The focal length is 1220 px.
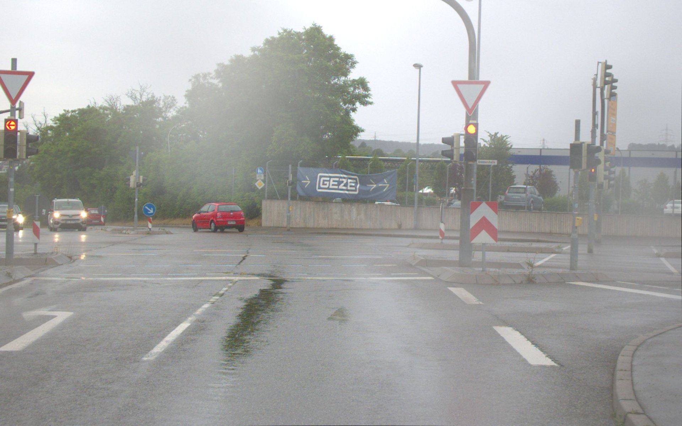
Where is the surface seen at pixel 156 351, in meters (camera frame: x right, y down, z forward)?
(-1.75, 1.37, 11.69)

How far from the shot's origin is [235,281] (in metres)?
21.2

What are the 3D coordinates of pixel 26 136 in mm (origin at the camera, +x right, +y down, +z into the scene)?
(-4187, -964, 16339)

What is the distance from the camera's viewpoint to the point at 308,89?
68.0 metres

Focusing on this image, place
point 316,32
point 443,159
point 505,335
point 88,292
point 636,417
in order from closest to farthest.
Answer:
point 636,417 < point 505,335 < point 88,292 < point 443,159 < point 316,32

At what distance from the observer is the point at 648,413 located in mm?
8183

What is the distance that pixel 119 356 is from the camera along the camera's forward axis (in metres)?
11.1

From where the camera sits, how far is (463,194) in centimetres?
2198

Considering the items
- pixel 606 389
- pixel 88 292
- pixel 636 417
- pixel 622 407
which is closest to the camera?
pixel 636 417

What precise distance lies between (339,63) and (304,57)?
16.6 ft

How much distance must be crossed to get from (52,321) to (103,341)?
212 centimetres

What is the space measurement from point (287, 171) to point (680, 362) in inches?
2220

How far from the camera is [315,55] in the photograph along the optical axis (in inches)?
2731

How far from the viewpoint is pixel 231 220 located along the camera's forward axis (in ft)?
193

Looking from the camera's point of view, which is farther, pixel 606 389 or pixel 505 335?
pixel 505 335

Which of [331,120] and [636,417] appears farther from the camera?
[331,120]

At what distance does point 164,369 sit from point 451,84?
16.1 m

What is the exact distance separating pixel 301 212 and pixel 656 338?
47134mm

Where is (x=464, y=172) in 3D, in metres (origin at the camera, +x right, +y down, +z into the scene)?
(2.63, -0.75, 25.48)

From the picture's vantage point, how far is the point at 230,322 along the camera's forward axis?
1454cm

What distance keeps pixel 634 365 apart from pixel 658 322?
613 cm

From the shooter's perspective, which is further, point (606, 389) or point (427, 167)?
point (427, 167)

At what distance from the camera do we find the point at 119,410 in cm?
839
